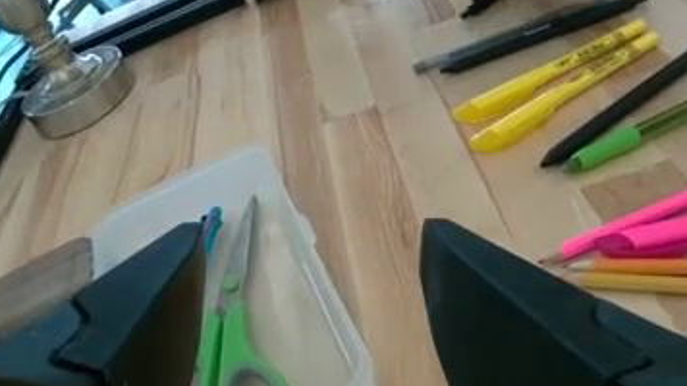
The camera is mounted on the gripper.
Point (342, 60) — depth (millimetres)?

537 millimetres from the camera.

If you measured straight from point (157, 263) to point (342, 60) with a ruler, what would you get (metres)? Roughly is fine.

I get 0.47 metres.

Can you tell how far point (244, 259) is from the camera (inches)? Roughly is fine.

Roughly 15 inches.

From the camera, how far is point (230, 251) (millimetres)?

Close to 400 millimetres.

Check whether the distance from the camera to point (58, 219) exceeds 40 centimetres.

Yes.

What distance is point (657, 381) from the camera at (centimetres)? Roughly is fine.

I'd estimate 6 centimetres.

